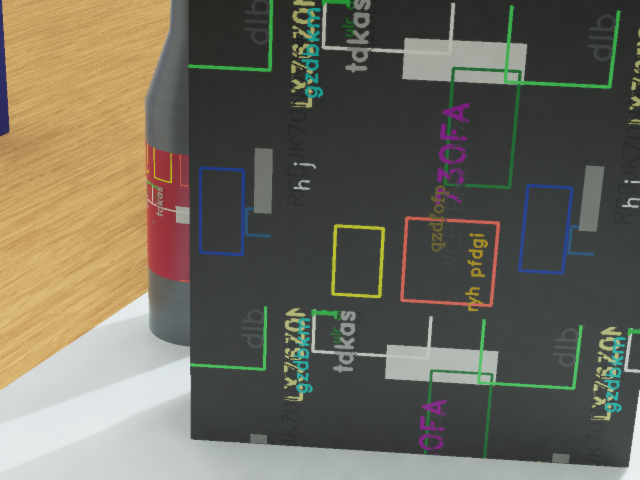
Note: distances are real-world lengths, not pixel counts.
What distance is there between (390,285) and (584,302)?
0.09m

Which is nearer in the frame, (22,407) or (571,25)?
(571,25)

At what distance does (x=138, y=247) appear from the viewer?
2720 millimetres

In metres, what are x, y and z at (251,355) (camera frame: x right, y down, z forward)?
(-0.033, 0.056, 0.633)

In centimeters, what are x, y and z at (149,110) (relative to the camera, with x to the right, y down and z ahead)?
(-9.2, -7.0, 71.1)

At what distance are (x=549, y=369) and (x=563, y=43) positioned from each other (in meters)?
0.16

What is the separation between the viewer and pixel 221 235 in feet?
2.00

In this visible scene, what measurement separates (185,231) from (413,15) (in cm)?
21.4

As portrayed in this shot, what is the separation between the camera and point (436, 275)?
0.61 meters

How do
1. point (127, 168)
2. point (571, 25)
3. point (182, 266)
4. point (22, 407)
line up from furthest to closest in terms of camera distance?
point (127, 168) → point (182, 266) → point (22, 407) → point (571, 25)

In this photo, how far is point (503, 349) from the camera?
62.3cm

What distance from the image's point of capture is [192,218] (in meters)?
0.61

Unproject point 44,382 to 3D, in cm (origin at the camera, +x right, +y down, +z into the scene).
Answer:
(-14.8, 7.6, 70.4)

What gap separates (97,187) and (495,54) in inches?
100.23

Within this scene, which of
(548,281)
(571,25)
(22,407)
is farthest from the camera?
(22,407)

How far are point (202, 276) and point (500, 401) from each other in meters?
0.16

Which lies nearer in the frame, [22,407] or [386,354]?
[386,354]

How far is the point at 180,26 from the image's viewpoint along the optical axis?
69.6 cm

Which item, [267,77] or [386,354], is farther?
[386,354]

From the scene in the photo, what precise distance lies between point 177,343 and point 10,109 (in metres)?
2.98

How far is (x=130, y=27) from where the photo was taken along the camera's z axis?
14.905 ft

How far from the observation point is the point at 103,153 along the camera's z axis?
327.5 centimetres

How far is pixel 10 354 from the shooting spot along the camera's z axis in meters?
2.26
